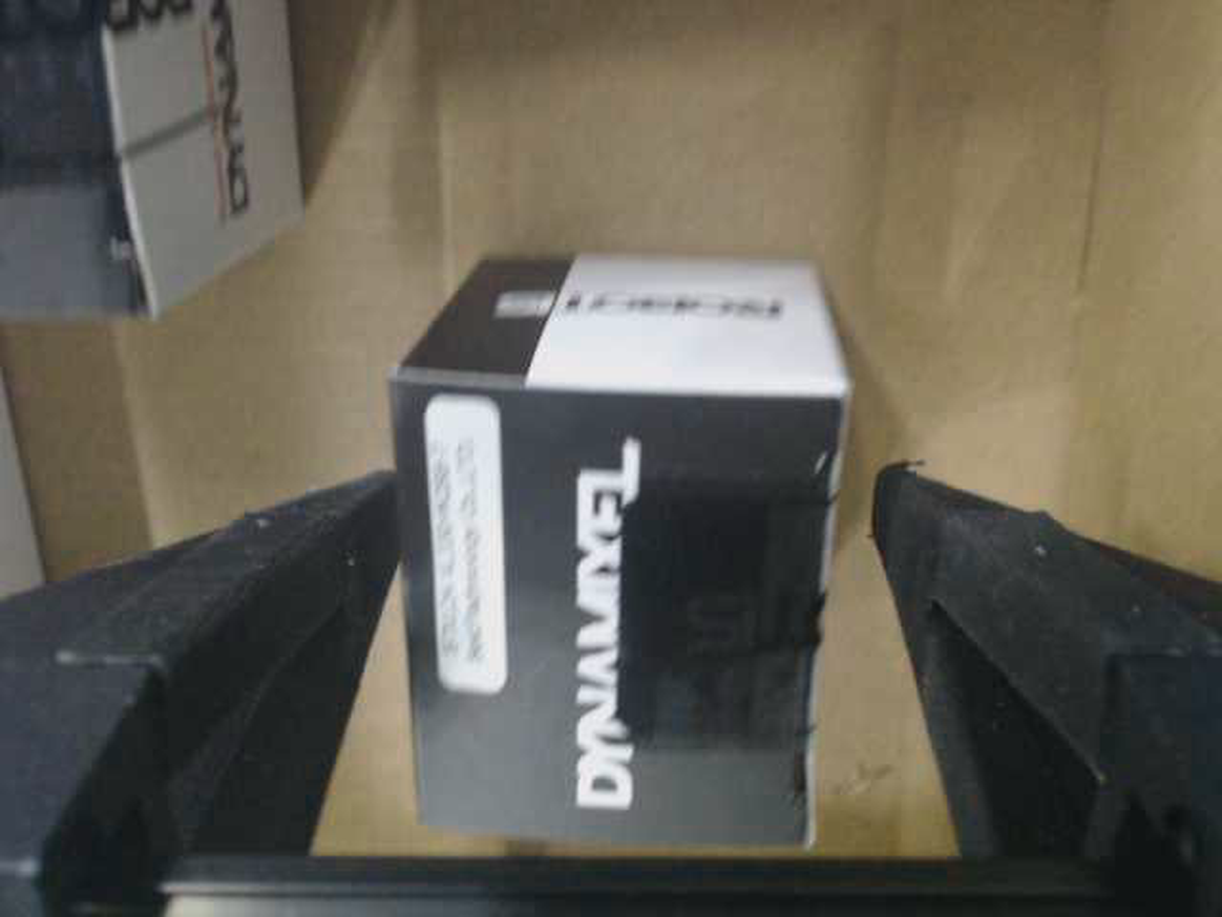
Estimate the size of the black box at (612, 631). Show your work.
Actual size ≈ 7.7 cm
Edge pixels: (606, 841), (624, 258)
Size in pixels = √((624 - 606)² + (841 - 258)²) = 583 px
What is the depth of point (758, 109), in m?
0.167
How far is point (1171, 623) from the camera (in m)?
0.097
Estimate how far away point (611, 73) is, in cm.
16.7
